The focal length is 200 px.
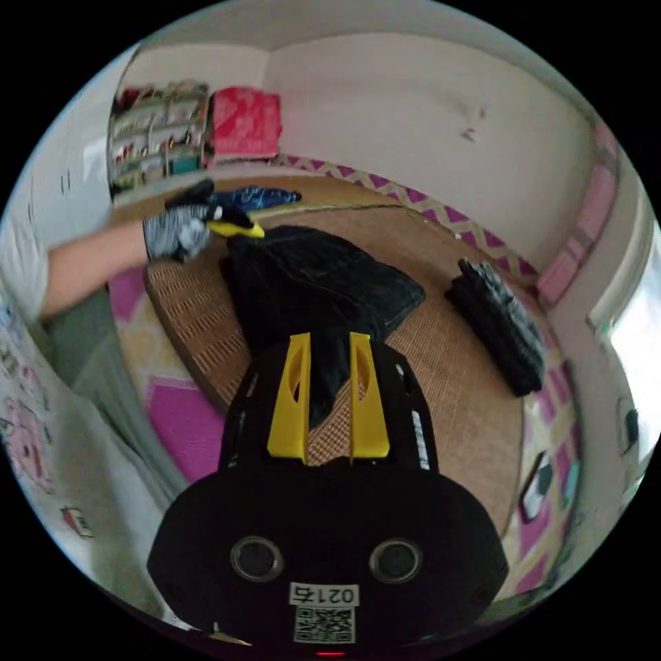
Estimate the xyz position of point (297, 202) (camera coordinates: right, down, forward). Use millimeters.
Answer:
(-200, -727, 902)

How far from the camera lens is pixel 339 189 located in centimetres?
141.1

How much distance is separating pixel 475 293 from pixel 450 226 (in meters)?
1.689

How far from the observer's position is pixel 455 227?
1.597 m

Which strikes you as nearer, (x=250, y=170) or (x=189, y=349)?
(x=189, y=349)

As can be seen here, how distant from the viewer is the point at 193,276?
1.283 feet

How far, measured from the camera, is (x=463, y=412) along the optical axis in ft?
1.146

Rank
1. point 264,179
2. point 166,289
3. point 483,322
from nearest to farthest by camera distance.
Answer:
1. point 166,289
2. point 483,322
3. point 264,179

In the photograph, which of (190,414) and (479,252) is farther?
(479,252)

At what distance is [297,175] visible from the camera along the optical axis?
64.23 inches

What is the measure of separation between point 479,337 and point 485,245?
172.4cm

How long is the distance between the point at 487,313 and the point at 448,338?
0.164m

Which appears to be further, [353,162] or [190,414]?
[353,162]

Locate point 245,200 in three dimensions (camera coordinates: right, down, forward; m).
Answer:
(-0.379, -0.585, 0.669)

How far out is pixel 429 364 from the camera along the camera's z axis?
0.411 meters

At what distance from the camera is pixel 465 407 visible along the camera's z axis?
1.173ft

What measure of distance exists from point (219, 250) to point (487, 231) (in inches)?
88.81

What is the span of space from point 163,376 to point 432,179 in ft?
8.092

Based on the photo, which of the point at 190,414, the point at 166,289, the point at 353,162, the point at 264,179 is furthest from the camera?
the point at 353,162

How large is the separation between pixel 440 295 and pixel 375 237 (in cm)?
40.2

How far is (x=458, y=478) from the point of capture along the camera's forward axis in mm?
257

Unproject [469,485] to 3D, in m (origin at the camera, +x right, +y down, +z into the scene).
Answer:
(0.251, 0.272, 0.250)

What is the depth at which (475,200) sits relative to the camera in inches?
53.45
